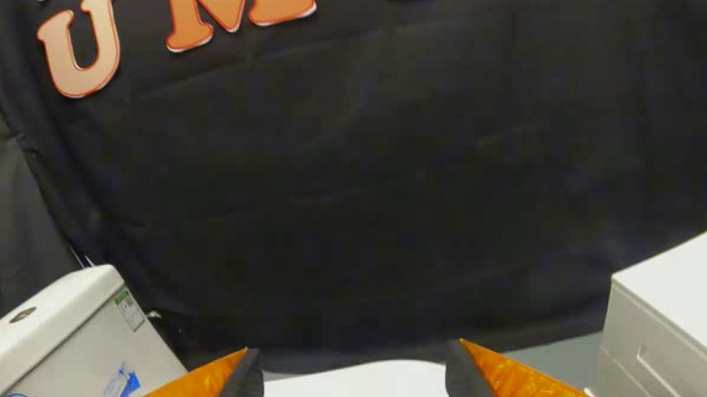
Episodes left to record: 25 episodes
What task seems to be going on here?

The gripper seems to be open and empty near some white bathroom-style items, with no clear task under way yet.

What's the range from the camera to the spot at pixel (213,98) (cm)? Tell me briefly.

The depth is 93.6cm.

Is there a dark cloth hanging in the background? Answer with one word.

Yes

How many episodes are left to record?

There are 25 episodes left to record.

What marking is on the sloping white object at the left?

Green-and-white and blue stickers

